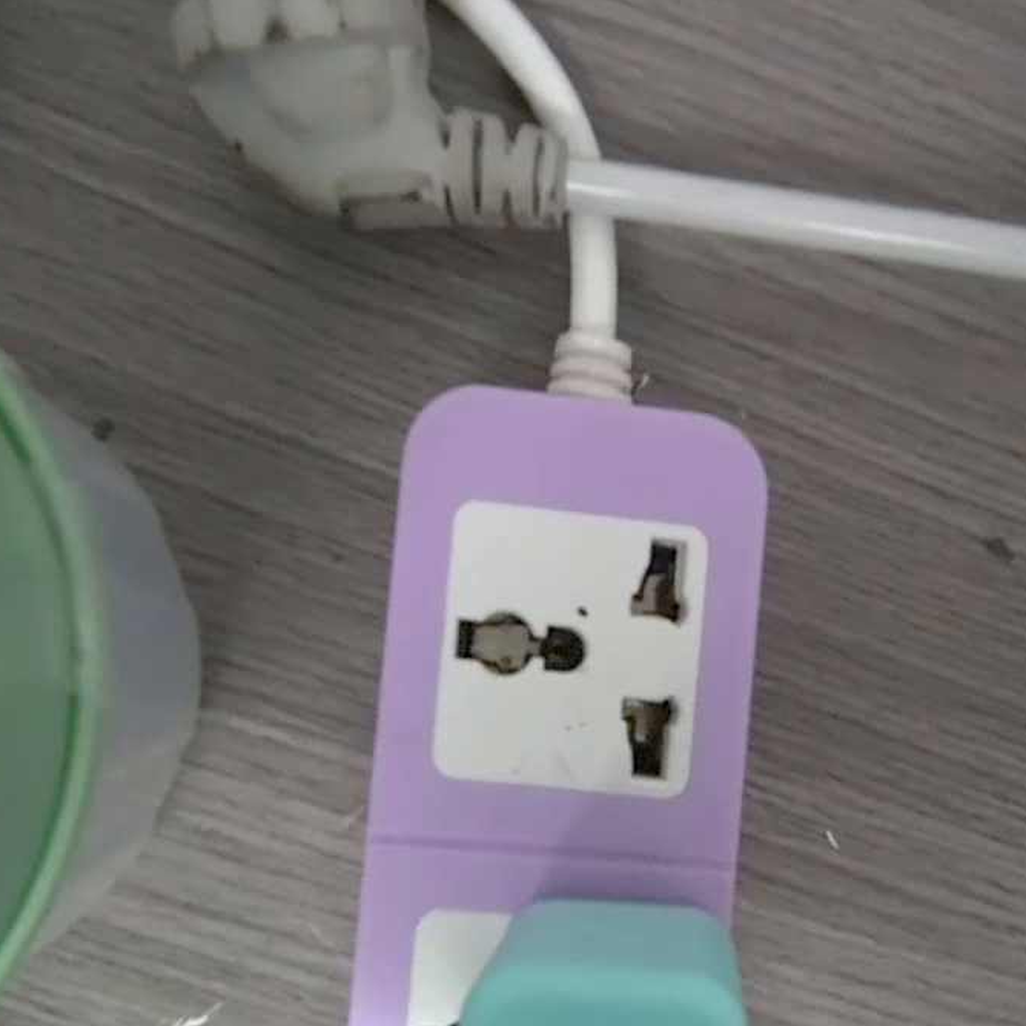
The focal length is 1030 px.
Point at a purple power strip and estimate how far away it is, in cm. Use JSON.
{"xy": [469, 842], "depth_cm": 12.7}
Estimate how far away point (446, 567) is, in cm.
12.8
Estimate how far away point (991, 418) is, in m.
0.172
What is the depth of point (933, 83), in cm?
17.2
